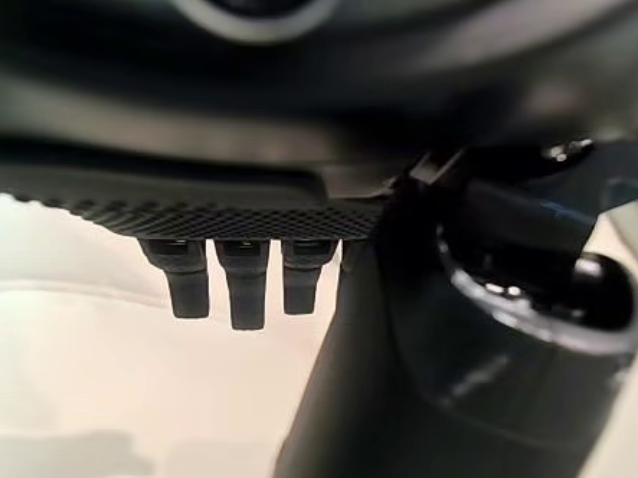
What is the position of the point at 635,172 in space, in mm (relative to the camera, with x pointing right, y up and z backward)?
(49, 10, -72)

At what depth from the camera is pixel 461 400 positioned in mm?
70

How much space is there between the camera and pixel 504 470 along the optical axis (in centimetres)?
7.1

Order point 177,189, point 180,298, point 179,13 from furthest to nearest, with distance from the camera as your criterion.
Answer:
point 180,298 → point 177,189 → point 179,13

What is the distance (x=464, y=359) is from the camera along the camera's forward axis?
68mm

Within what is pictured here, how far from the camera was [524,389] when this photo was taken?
0.066 metres

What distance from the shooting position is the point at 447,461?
0.073 metres

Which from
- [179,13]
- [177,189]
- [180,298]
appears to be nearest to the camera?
[179,13]

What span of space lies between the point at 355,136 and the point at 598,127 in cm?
3.4

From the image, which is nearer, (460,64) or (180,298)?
(460,64)

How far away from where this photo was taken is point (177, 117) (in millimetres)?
62

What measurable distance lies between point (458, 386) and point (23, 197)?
80 mm

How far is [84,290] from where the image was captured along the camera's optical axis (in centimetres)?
29.2

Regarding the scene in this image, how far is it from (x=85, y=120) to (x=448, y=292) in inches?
2.28

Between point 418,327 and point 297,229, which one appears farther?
point 297,229

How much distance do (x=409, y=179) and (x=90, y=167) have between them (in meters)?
0.052

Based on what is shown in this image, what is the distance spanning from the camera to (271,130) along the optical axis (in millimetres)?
63

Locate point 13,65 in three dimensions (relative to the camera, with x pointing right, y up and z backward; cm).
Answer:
(-3.7, 2.1, -5.3)

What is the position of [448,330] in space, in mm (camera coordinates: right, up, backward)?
(20, -14, -68)

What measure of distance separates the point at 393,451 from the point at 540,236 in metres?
0.044

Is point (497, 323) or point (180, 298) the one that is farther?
point (180, 298)

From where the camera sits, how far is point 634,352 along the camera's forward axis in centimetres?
6.4
